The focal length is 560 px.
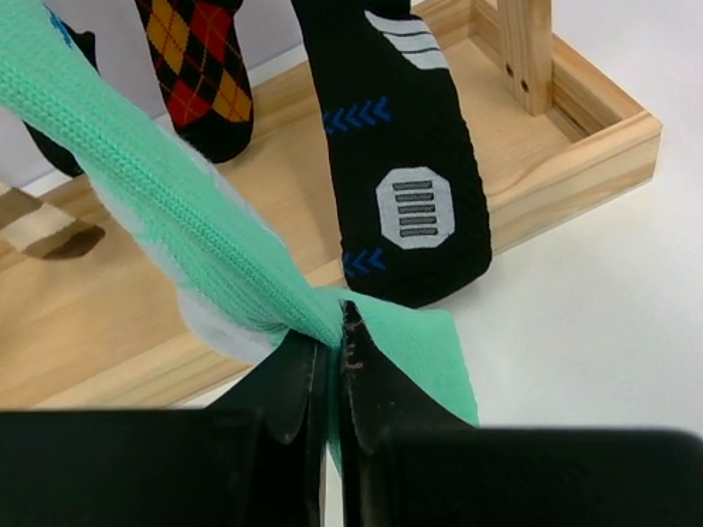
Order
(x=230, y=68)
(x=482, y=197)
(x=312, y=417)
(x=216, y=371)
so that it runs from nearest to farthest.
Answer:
(x=312, y=417) → (x=482, y=197) → (x=216, y=371) → (x=230, y=68)

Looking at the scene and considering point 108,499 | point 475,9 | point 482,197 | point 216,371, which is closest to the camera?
point 108,499

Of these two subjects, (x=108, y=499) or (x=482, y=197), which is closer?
(x=108, y=499)

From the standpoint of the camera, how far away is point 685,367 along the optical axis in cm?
30.6

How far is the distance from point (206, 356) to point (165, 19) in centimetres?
25.1

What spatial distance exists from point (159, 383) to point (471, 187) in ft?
0.777

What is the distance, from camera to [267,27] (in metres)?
0.603

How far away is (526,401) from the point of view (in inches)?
12.62

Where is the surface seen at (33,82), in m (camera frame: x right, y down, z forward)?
(-0.047, -0.027, 0.079)

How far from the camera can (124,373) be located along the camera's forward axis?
1.161 ft

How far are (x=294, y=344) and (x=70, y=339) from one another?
0.407 metres

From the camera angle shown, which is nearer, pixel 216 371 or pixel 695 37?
pixel 216 371

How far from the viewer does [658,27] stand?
0.452m

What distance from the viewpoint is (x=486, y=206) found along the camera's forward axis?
341 mm

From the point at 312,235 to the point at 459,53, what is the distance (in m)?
0.224

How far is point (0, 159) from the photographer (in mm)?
610

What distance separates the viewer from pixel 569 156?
34.5cm

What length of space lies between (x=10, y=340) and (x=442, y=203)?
1.282 ft

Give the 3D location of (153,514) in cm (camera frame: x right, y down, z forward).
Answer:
(-1.1, 1.4, 3.1)

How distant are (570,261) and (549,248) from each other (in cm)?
1.6

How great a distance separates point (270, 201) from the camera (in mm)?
467

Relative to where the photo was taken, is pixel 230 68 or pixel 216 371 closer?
pixel 216 371

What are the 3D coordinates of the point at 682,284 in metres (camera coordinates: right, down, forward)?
(0.194, 0.012, 0.332)
